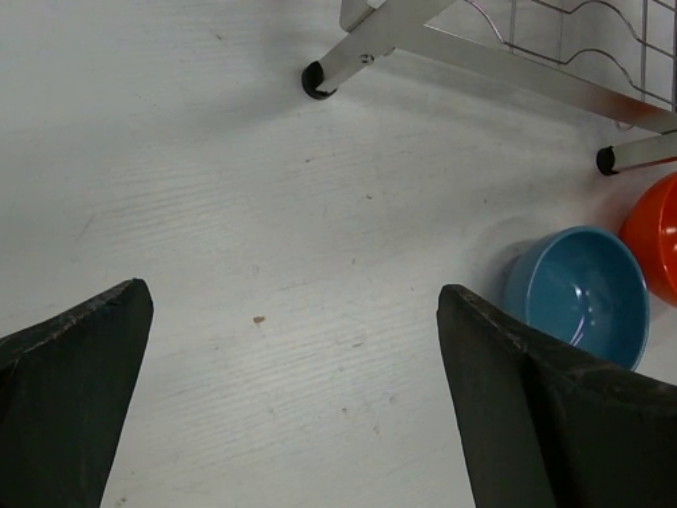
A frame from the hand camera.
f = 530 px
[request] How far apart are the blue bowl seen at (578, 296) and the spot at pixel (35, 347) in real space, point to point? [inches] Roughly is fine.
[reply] The distance is about 15 inches.
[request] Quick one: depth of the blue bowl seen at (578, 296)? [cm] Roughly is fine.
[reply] The depth is 41 centimeters.
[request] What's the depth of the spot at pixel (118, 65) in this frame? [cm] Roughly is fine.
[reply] Close to 28 centimeters.
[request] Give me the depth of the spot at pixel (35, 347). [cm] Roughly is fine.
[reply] Close to 9 centimeters.
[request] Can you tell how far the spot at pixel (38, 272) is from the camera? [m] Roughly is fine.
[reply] I'd say 0.26 meters.
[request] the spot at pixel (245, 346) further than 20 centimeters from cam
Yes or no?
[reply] yes
